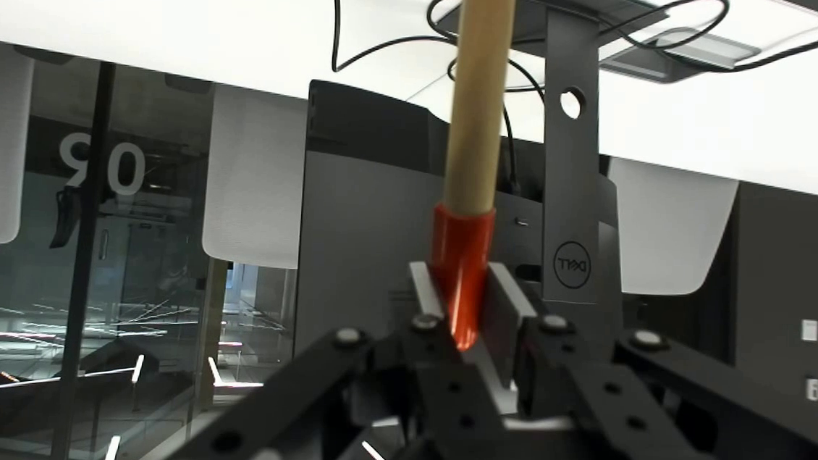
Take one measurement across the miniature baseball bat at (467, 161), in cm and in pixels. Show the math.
True size ≈ 1.5 cm
Edge pixels: (446, 159), (497, 164)
Size in pixels = √((497 − 446)² + (164 − 159)²) = 51 px
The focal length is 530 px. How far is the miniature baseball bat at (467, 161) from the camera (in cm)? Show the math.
Depth = focal length × true size / size in pixels = 530 × 1.5 / 51 = 15.6 cm
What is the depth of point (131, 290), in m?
4.921
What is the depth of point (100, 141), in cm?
227.4
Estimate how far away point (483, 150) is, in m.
0.157
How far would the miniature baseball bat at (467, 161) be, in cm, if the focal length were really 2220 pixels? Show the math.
Depth = focal length × true size / size in pixels = 2220 × 1.5 / 51 = 65.3 cm
